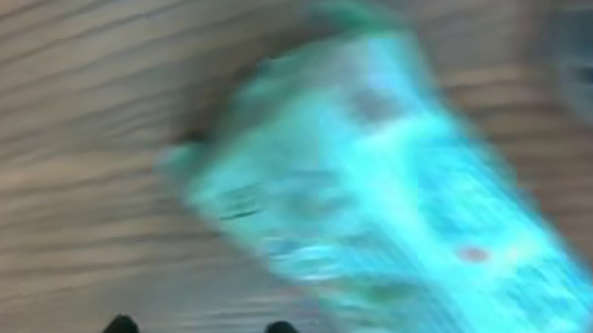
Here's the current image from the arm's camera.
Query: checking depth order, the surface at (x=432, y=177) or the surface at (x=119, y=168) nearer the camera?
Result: Should be the surface at (x=432, y=177).
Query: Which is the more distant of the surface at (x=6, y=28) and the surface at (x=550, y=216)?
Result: The surface at (x=550, y=216) is further.
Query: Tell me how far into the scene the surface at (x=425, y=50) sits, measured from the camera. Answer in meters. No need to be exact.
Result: Around 0.16 m.
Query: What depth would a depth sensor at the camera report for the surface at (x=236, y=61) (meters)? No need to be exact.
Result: Maybe 0.16 m.
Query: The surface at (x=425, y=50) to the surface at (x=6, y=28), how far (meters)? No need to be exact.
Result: It comes to 0.13 m.
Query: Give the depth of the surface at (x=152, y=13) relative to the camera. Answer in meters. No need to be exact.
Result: The camera is 0.15 m from the surface at (x=152, y=13).
